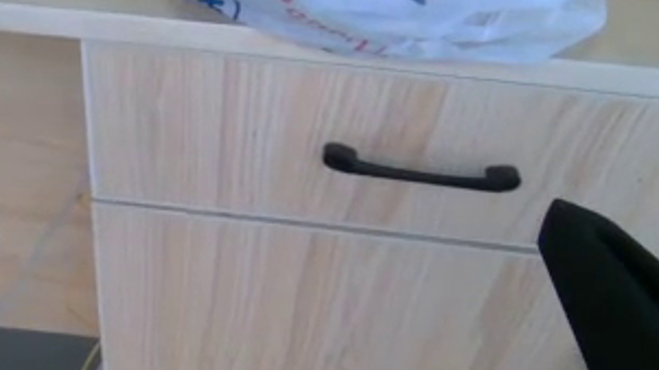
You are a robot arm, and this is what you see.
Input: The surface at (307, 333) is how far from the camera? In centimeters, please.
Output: 62 centimeters
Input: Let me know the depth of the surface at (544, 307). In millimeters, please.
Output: 592 millimeters
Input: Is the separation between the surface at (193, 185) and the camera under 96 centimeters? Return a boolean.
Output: True
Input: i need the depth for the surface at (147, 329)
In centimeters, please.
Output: 62 centimeters
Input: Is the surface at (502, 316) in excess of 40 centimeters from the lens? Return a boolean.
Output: True
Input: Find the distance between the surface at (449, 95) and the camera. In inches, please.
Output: 19 inches
